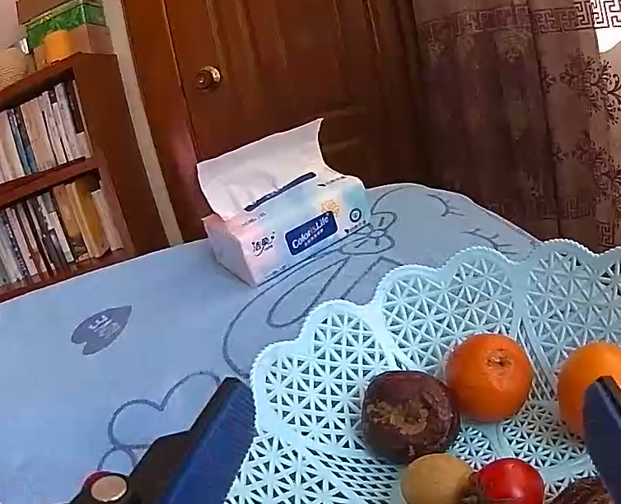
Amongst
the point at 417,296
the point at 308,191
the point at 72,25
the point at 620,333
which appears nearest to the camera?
the point at 620,333

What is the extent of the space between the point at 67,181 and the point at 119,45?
0.409m

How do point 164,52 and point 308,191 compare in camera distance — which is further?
point 164,52

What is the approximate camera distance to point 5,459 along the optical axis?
0.901 ft

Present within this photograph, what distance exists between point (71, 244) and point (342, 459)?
131.9cm

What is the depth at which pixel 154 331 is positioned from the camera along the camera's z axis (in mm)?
382

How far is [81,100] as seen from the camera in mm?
1151

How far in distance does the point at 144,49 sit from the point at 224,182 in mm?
1095

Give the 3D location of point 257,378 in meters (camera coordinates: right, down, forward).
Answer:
(-0.023, 0.052, 0.208)

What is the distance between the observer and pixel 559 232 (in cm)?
99.3

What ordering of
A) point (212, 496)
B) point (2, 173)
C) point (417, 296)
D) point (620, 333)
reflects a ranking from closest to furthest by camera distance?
point (212, 496) → point (620, 333) → point (417, 296) → point (2, 173)

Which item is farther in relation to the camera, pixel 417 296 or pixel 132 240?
pixel 132 240

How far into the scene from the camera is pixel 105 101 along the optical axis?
123.2cm

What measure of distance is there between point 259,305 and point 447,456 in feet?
0.723

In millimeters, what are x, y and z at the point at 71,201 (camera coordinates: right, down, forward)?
(-656, -133, 1263)

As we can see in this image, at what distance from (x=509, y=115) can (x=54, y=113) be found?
112.6 cm

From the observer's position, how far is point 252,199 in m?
0.439

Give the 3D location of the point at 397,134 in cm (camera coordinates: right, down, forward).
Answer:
(23.6, -32.9, 137.4)

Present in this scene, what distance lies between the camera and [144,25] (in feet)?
4.219

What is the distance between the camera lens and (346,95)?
1.345 metres

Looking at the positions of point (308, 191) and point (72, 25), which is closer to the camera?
point (308, 191)

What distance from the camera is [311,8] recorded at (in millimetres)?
1269

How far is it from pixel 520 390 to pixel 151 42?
54.95 inches
